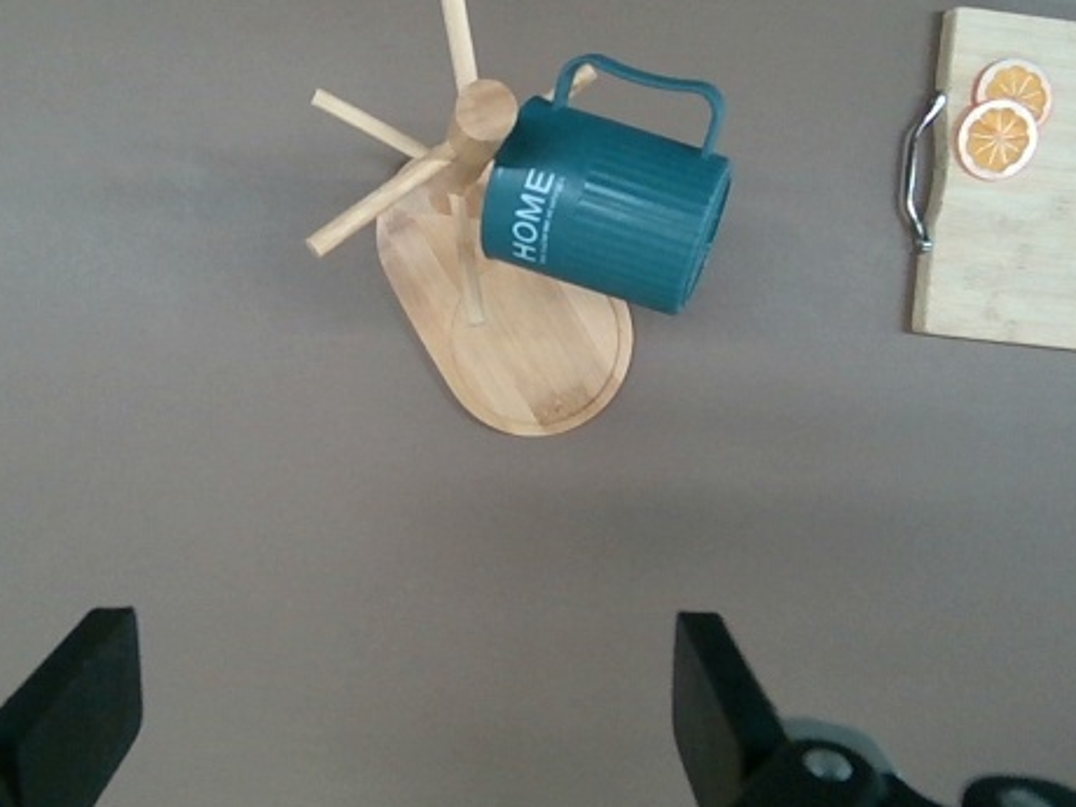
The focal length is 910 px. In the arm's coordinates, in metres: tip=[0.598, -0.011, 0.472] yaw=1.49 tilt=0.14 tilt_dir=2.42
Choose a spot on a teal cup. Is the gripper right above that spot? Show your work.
Teal cup: pixel (604, 207)
Spot straight below the gripper: (396, 426)
Gap right in the image ≈ 0.089 m
Gap up in the image ≈ 0.115 m
Image right, in the arm's axes = (cos(yaw), sin(yaw)) = (cos(1.49), sin(1.49)) = (0.081, 0.997)
Image up, in the arm's axes = (-sin(yaw), cos(yaw)) = (-0.997, 0.081)
Move = gap right × image right + gap up × image up = 0.089 × (0.081, 0.997) + 0.115 × (-0.997, 0.081) = (-0.107, 0.098) m
Target = tip + move = (0.598, -0.011) + (-0.107, 0.098) = (0.491, 0.087) m
Length of the move = √((-0.107)² + 0.098²) = 0.145 m
Lined up (within 0.02 m)? 0.145 ≥ 0.02, so no
